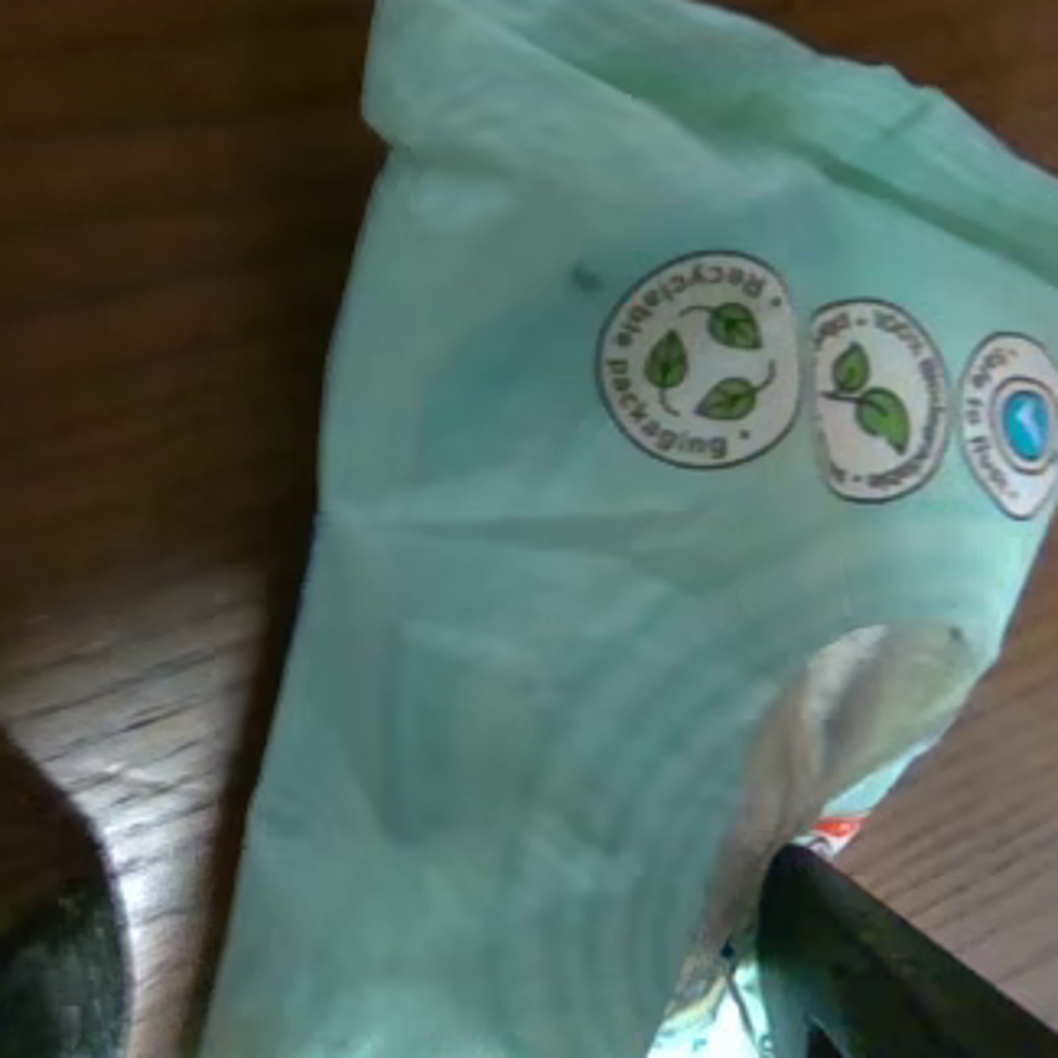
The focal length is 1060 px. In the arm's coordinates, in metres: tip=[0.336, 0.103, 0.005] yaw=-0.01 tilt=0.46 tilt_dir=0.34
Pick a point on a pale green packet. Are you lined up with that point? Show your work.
Pale green packet: pixel (737, 304)
Where the gripper would land: (411, 959)
Offset right in the picture ≈ 0.017 m
Offset up in the picture ≈ 0.057 m
Picture right, in the arm's axes = (cos(yaw), sin(yaw)) = (cos(-0.01), sin(-0.01)) = (1.000, -0.010)
Picture up, in the arm's axes = (-sin(yaw), cos(yaw)) = (0.010, 1.000)
Move = offset right * picture right + offset up * picture up = 0.017 * (1.000, -0.010) + 0.057 * (0.010, 1.000) = (0.018, 0.057) m
New position = tip + move = (0.336, 0.103) + (0.018, 0.057) = (0.354, 0.160) m
Distance to move = sqrt(0.018^2 + 0.057^2) = 0.060 m
Lined up (within 0.02 m)? 0.060 >= 0.02, so no
